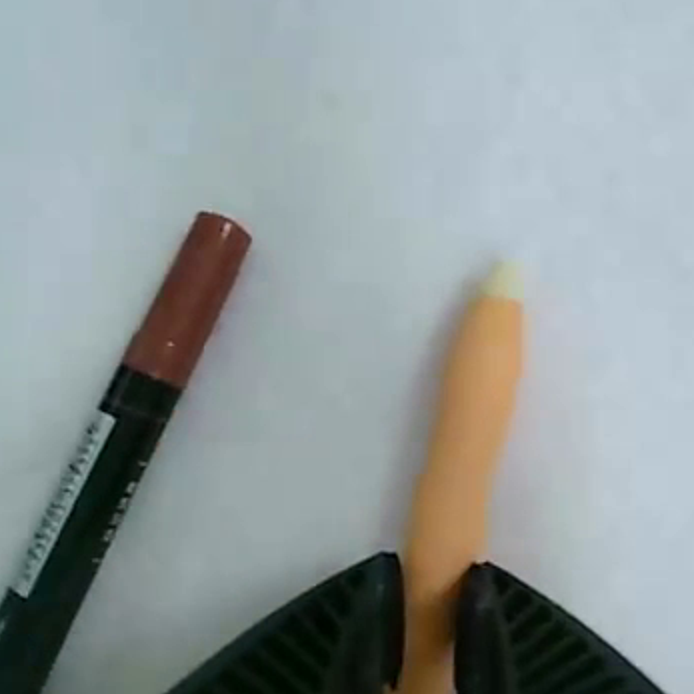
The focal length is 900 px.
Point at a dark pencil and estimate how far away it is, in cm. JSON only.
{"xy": [103, 485], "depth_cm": 14.5}
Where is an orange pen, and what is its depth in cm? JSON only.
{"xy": [475, 391], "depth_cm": 14.5}
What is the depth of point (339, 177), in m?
0.155
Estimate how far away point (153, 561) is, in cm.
15.3
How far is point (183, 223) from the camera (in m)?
0.157
